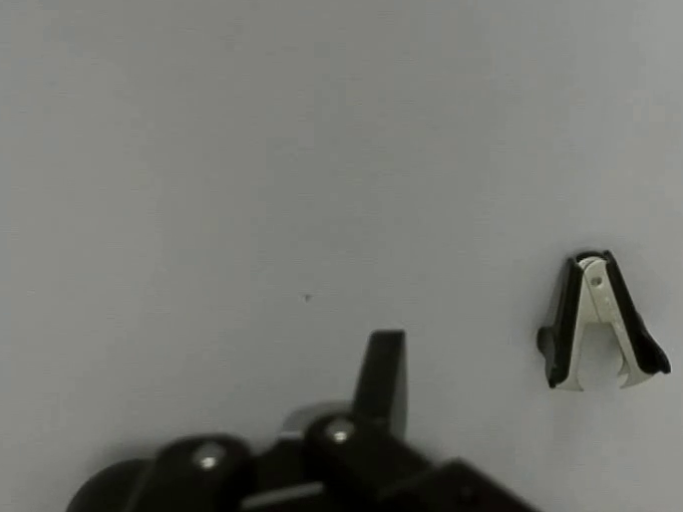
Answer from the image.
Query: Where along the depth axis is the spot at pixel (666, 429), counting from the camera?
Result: 31.4 centimeters
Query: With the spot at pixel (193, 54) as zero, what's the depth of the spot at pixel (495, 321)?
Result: 5.5 centimeters
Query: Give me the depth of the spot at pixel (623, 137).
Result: 23.5 centimeters
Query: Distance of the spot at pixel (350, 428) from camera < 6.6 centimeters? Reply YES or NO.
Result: NO
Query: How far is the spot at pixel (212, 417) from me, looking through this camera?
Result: 32.7 centimeters
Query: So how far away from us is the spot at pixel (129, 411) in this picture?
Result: 32.8 centimeters
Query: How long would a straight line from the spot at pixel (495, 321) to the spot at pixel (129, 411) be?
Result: 16.0 centimeters
